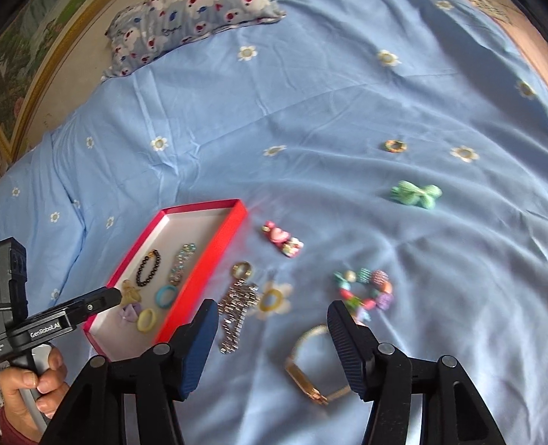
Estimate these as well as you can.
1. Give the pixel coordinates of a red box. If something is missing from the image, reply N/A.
column 192, row 277
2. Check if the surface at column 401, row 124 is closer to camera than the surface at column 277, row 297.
no
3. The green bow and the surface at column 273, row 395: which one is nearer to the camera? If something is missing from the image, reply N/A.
the surface at column 273, row 395
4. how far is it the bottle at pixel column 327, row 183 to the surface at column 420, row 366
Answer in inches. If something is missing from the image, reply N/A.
N/A
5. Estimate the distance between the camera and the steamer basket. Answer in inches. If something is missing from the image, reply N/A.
N/A
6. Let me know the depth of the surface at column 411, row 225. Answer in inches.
7.7 in
